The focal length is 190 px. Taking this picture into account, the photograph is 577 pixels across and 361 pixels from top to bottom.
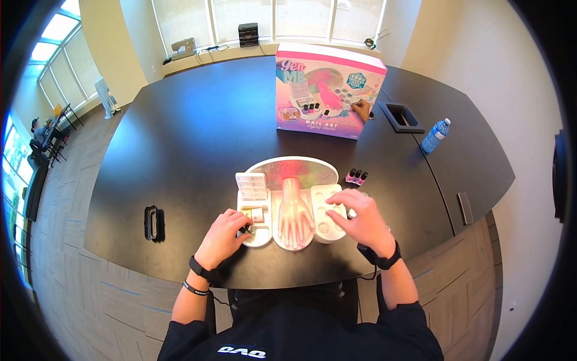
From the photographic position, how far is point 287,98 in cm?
54.2

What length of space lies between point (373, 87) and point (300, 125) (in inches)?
11.26

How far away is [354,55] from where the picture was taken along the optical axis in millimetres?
404

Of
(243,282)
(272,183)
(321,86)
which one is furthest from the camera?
(272,183)

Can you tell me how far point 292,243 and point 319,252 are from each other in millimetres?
105

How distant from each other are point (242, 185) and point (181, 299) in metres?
0.32

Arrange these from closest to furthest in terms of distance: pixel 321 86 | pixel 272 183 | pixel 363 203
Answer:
pixel 363 203 < pixel 321 86 < pixel 272 183

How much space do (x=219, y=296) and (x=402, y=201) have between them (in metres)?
1.21

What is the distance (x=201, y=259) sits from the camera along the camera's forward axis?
327mm

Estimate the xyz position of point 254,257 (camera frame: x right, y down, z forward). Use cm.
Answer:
(-8.1, 21.5, 45.1)

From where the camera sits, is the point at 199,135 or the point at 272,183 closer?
the point at 272,183

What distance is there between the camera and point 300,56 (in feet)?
1.35

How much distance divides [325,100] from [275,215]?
374 mm

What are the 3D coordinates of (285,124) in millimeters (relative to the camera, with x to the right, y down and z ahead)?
(1, -184, 646)

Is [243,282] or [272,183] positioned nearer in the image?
[243,282]

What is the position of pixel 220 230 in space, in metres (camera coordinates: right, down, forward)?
(-0.136, 0.114, 0.359)

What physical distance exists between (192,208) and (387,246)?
1.729 feet

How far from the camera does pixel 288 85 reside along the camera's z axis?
1.632ft

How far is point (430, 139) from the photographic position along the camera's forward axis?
61.1 cm

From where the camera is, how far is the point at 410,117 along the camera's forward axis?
78.2 cm

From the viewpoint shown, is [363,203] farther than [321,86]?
No

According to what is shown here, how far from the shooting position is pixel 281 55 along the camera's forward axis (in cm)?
41.2

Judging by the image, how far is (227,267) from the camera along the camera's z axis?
449mm
